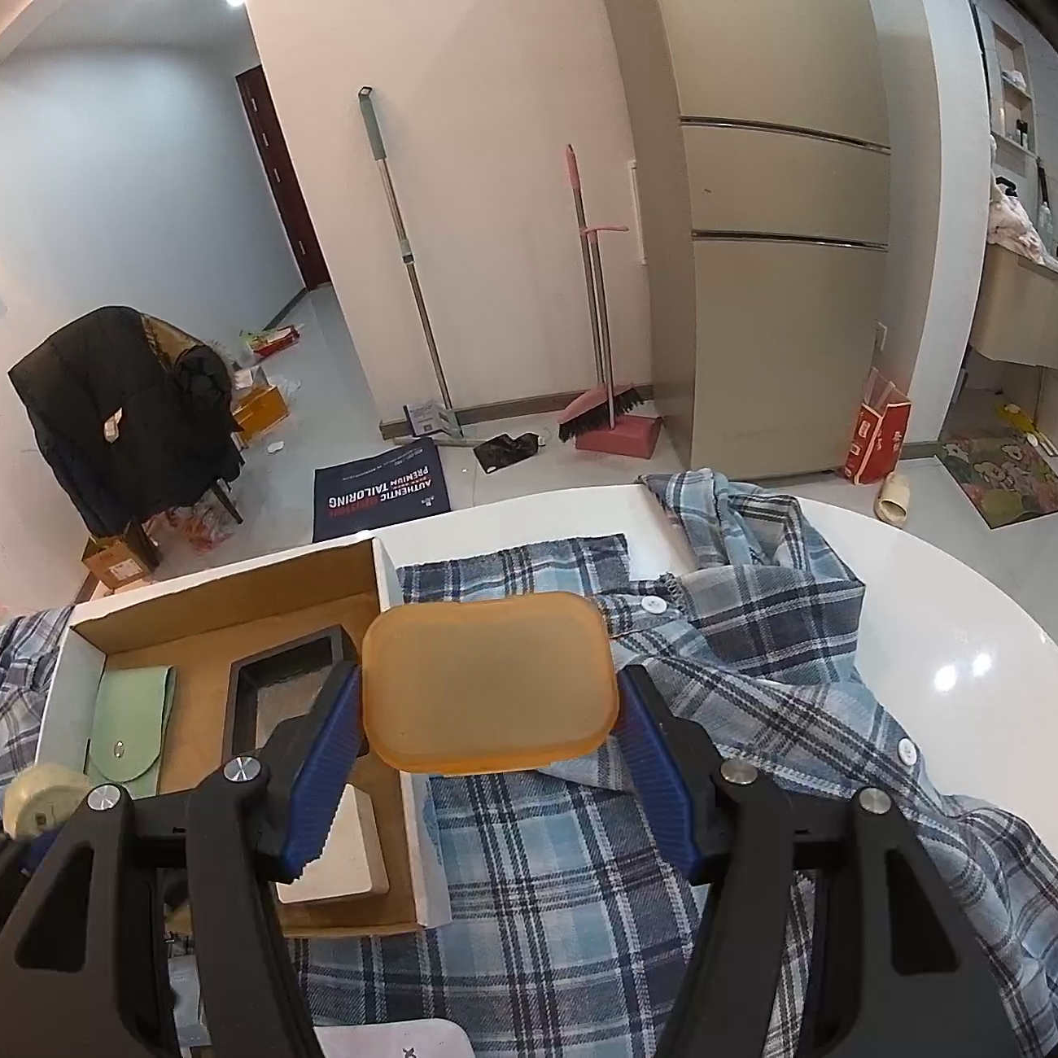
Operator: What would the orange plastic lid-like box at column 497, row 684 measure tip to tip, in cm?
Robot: 5.8 centimetres.
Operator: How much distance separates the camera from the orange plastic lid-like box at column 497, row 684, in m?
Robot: 0.108 metres.
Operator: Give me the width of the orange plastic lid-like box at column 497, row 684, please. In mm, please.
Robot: 39 millimetres.
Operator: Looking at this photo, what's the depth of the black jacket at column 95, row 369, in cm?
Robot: 98.1 centimetres.
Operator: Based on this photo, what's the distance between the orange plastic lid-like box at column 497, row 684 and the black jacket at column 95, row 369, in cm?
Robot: 145.2 centimetres.
